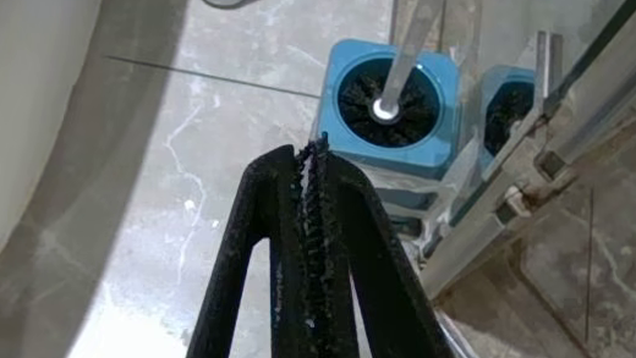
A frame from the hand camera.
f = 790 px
**Question:** What's the distance from my viewpoint to the holder at 391,108? Measure in cm.
**Answer:** roughly 64.5 cm

**Question:** Which is closer to the camera if you compare the point at 321,23 and the point at 570,314?
**Answer:** the point at 570,314

**Question:** Camera-to-point at 31,142 range? Measure in cm.
**Answer:** roughly 74.5 cm

**Question:** Please report the distance between the lens and the point at 367,75. Measure in cm.
**Answer:** roughly 66.8 cm

**Question:** What is the depth value of the point at 433,122? Measure in cm.
**Answer:** roughly 64.8 cm

**Question:** Report the depth value at the point at 454,301. Measure in cm.
**Answer:** roughly 70.6 cm

**Question:** Depth to the point at 169,318, please. Measure in cm.
**Answer:** roughly 70.8 cm

